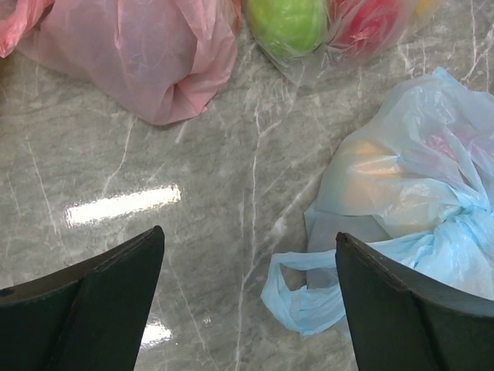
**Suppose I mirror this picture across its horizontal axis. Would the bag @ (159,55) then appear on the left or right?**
left

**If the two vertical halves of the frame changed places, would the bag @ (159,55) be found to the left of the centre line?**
no

